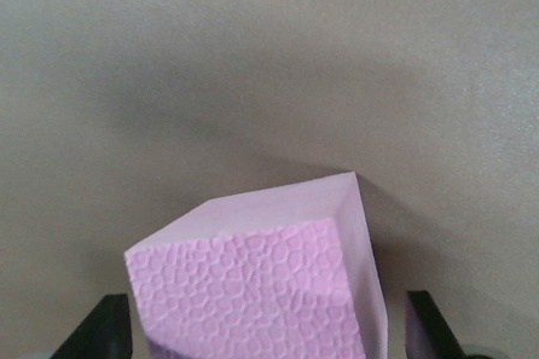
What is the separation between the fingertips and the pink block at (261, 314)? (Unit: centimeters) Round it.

Approx. 5 centimeters

